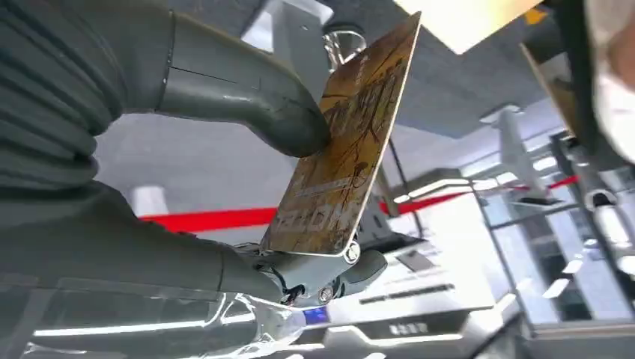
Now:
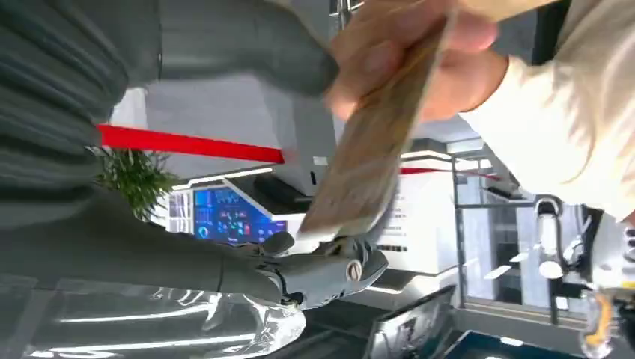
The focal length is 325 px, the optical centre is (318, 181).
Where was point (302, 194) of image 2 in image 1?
hidden
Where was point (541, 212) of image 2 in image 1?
[597, 205]
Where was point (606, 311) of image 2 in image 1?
out of view
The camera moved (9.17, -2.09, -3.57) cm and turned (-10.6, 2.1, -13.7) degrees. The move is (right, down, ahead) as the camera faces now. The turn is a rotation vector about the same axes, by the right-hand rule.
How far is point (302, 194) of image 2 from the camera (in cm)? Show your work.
Same point in image 1: hidden, so can't triangulate
Depth ≈ 106.0 cm
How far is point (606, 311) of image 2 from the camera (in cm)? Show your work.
Same point in image 1: out of view, so can't triangulate
Depth ≈ 133.3 cm
